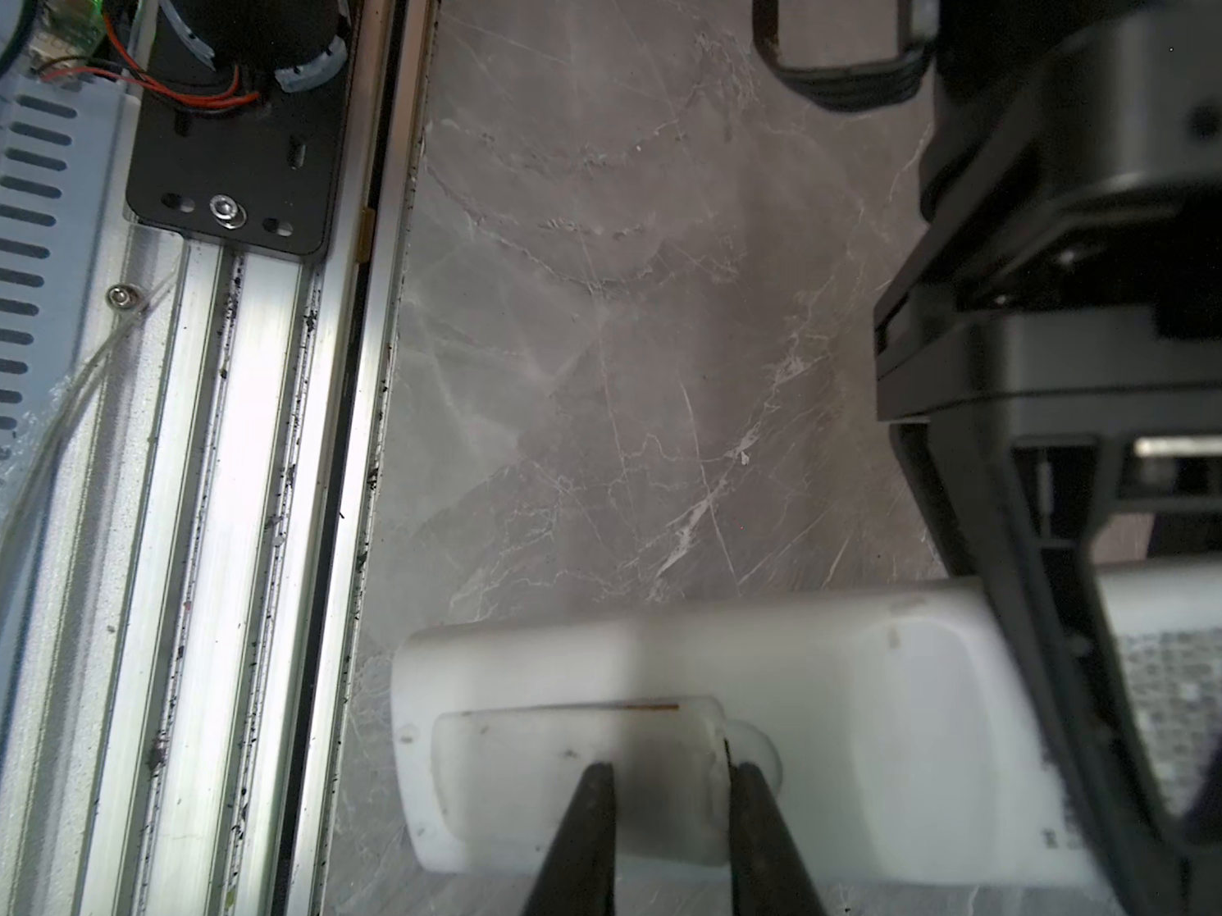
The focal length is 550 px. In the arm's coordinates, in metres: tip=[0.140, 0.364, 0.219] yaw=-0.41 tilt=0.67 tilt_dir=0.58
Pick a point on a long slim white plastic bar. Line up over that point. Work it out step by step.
Long slim white plastic bar: at (851, 681)
Going straight down, the gripper lands at: (671, 786)
Error right in the image ≈ 0.027 m
Error up in the image ≈ 0.017 m
Image right, in the arm's axes = (cos(yaw), sin(yaw)) = (cos(-0.41), sin(-0.41)) = (0.917, -0.399)
Image up, in the arm's axes = (-sin(yaw), cos(yaw)) = (0.399, 0.917)
Move = error right × image right + error up × image up = 0.027 × (0.917, -0.399) + 0.017 × (0.399, 0.917) = (0.032, 0.005) m
Goal = tip + move = (0.140, 0.364) + (0.032, 0.005) = (0.172, 0.369) m
Length of the move = √(0.032² + 0.005²) = 0.032 m
Already lined up (within 0.02 m)? 0.032 ≥ 0.02, so no
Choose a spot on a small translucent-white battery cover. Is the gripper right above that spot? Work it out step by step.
Small translucent-white battery cover: at (527, 784)
Going straight down, the gripper lands at: (671, 786)
Error right in the image ≈ -0.021 m
Error up in the image ≈ -0.004 m
Image right, in the arm's axes = (cos(yaw), sin(yaw)) = (cos(-0.41), sin(-0.41)) = (0.917, -0.399)
Image up, in the arm's axes = (-sin(yaw), cos(yaw)) = (0.399, 0.917)
Move = error right × image right + error up × image up = -0.021 × (0.917, -0.399) + (-0.004) × (0.399, 0.917) = (-0.021, 0.005) m
Goal = tip + move = (0.140, 0.364) + (-0.021, 0.005) = (0.119, 0.369) m
Length of the move = √((-0.021)² + 0.005²) = 0.022 m
Lined up (within 0.02 m)? 0.022 ≥ 0.02, so no
